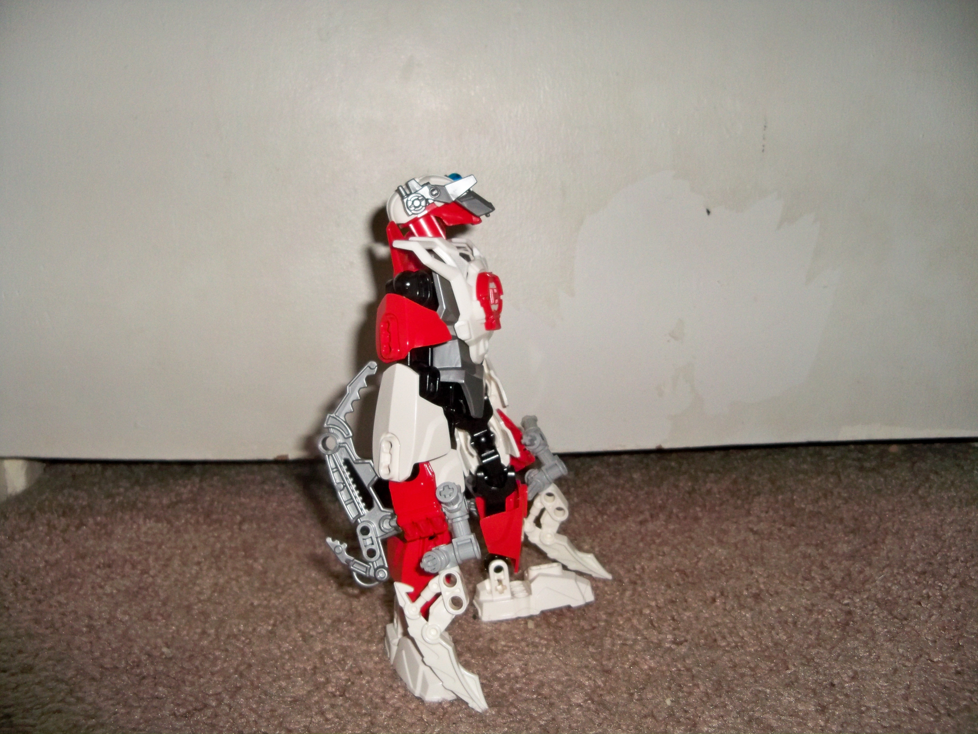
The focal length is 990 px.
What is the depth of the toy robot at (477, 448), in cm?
38.6
